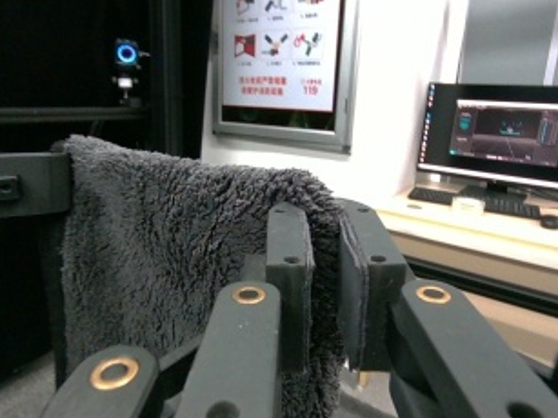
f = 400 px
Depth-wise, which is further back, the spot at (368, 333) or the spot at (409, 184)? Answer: spot at (409, 184)
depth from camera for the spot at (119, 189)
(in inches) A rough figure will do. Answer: 7
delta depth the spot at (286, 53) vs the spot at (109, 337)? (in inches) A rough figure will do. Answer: 48
